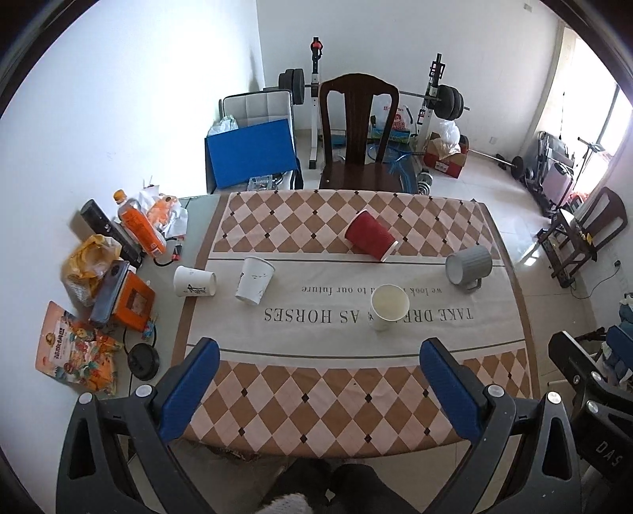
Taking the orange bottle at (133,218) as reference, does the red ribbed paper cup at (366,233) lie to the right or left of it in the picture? Right.
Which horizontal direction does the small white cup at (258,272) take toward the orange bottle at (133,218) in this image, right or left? Left.
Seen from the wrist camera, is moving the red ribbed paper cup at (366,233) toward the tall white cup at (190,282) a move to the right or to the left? Left.
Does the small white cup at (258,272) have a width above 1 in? Yes.
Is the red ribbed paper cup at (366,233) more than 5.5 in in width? No.
